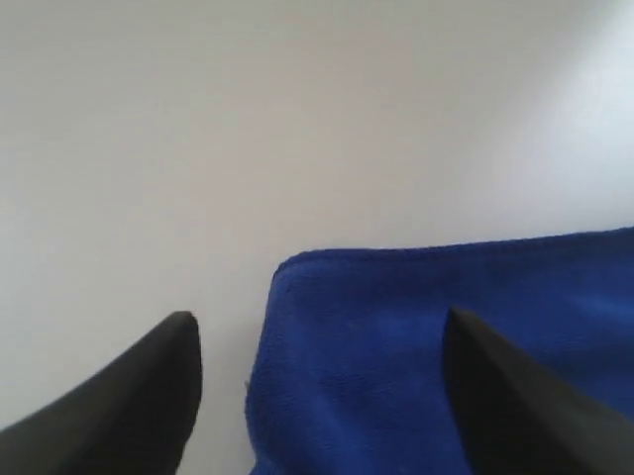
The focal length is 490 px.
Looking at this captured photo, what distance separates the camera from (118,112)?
9.83 inches

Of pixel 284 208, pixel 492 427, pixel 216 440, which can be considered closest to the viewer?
pixel 492 427

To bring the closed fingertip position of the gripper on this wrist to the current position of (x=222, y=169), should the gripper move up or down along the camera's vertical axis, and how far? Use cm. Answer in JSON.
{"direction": "up", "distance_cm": 5.5}

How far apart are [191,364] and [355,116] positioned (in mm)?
187

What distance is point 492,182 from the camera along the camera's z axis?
260 millimetres

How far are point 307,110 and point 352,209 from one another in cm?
6.4

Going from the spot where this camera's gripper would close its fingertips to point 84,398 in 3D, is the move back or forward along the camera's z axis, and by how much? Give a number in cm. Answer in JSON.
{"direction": "back", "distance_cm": 4.1}

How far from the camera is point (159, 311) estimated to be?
20.7 centimetres

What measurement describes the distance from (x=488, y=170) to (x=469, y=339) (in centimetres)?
17.9

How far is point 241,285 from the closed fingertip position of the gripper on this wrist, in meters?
0.102

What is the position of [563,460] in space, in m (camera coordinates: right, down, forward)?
(0.033, 0.033, 0.067)

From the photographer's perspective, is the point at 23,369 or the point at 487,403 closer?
the point at 487,403

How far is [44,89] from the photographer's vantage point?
25.0cm

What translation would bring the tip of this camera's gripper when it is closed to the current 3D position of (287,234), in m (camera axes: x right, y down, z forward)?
(-0.015, -0.023, 0.110)

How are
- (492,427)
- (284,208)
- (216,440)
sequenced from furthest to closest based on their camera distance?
1. (284,208)
2. (216,440)
3. (492,427)

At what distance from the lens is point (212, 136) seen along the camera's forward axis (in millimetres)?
250

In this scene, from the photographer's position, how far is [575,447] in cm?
6.5

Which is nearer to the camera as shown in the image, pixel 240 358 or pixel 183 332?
pixel 183 332

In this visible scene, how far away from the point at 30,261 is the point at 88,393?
6.10 inches

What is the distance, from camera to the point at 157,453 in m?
0.092

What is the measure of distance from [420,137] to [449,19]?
0.332ft

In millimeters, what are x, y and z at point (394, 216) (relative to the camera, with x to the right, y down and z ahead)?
(39, 0, 242)

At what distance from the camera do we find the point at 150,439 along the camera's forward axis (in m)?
0.089

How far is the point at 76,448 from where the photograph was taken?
6.4 cm

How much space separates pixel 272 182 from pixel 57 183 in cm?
9.9

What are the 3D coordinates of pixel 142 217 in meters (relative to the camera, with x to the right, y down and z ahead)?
(-0.080, 0.001, 0.225)
